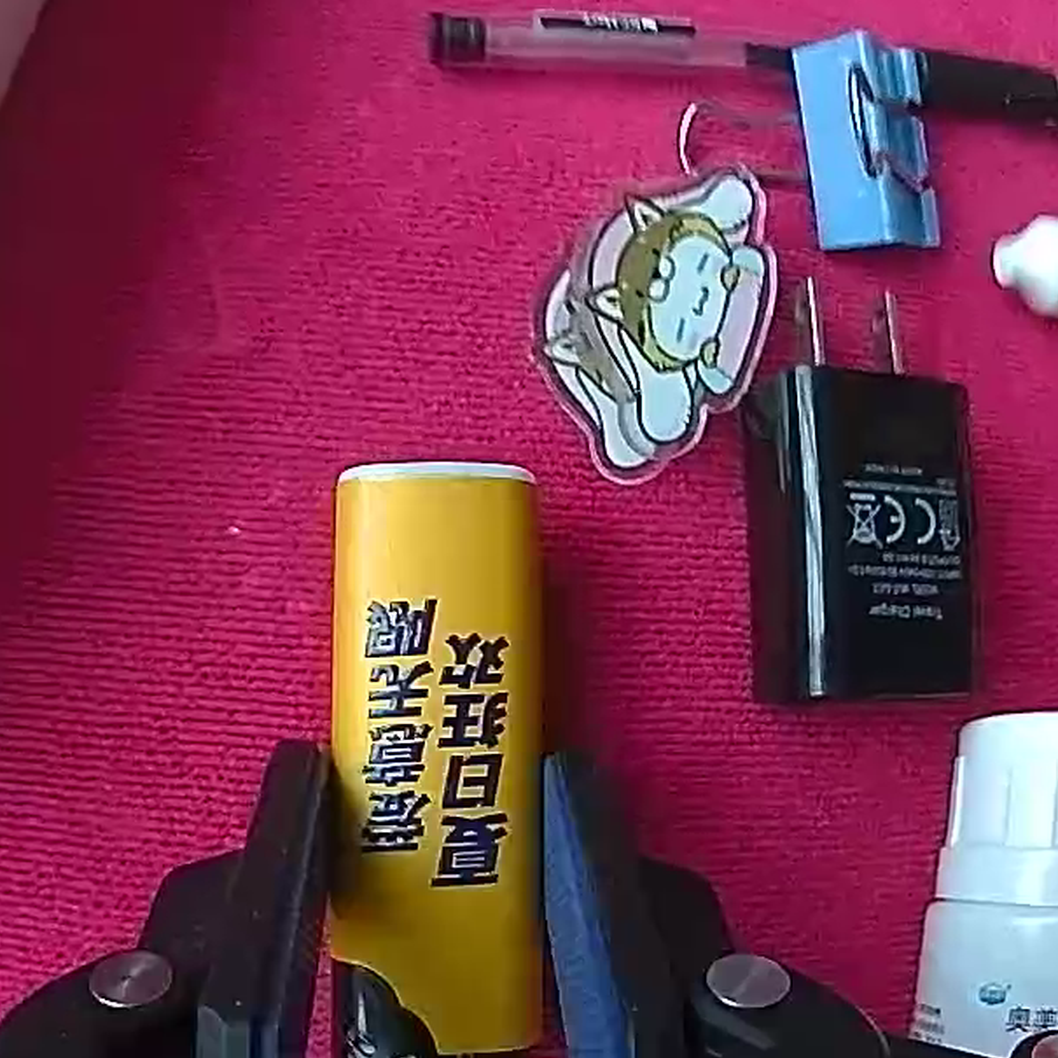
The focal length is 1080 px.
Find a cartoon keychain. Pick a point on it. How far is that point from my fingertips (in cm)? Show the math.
Where the fingertips would meet: pixel (429, 803), depth ~ 13.1 cm
Cartoon keychain: pixel (654, 319), depth ~ 13.3 cm
Ahead = object depth - fingertip depth = 13.3 - 13.1 = 0.2 cm
Right of the fingertips ~ 2.8 cm
Down from the fingertips ~ -6.0 cm
Straight-line distance = sqrt(ahead**2 + right**2 + down**2) = sqrt(0.2**2 + 2.8**2 + (-6.0)**2) = 6.6 cm
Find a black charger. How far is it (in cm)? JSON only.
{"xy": [864, 537], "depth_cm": 12.4}
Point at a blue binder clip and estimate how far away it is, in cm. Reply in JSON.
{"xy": [864, 144], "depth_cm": 14.3}
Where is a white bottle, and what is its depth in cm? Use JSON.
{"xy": [1057, 887], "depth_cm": 10.7}
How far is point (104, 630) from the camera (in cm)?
13.1
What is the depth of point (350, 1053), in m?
0.104
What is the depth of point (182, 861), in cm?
12.7
